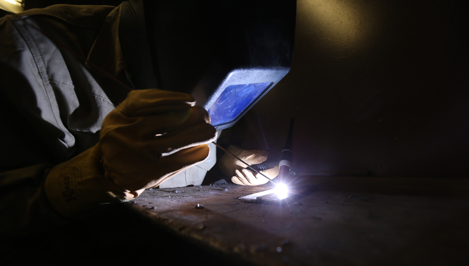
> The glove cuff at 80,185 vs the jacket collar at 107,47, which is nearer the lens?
The glove cuff
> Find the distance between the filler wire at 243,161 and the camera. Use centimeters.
41.3 cm
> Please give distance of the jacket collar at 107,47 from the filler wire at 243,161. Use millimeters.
333 mm
